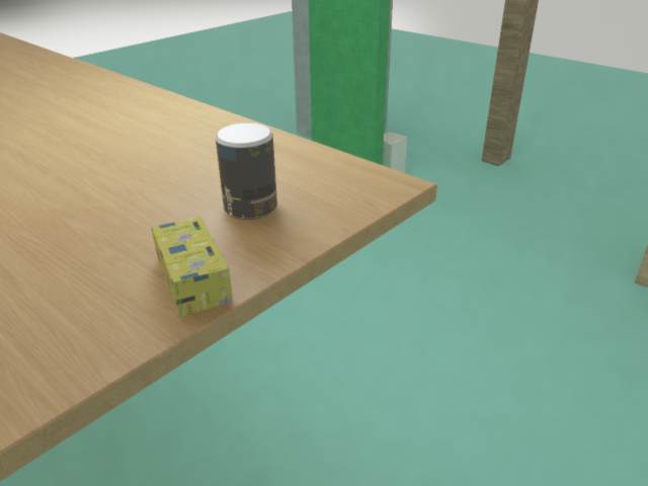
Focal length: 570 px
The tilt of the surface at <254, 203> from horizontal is 90 deg.
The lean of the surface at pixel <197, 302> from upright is 0 deg.
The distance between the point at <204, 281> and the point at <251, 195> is 19 centimeters.
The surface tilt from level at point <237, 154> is 90 deg.
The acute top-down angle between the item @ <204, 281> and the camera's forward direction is 24 deg.
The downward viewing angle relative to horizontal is 32 deg.
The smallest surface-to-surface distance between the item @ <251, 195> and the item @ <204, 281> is 7 centimeters.
